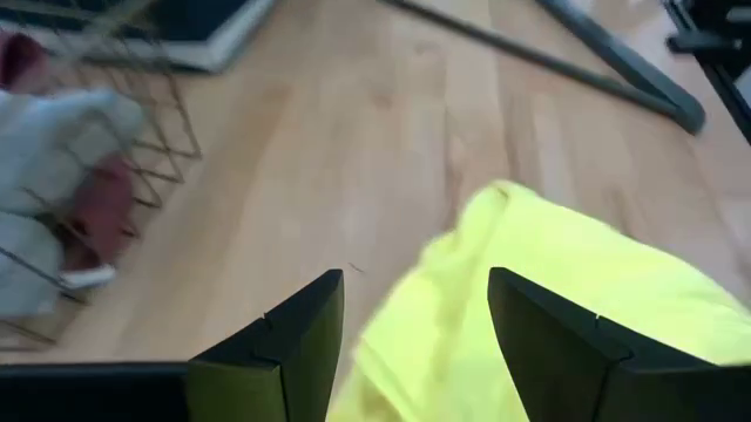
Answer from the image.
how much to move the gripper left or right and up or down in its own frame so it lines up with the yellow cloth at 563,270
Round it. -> right 0.08m; down 0.03m
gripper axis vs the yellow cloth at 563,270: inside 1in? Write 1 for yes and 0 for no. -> 0
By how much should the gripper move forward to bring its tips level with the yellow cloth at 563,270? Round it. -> 0.06m
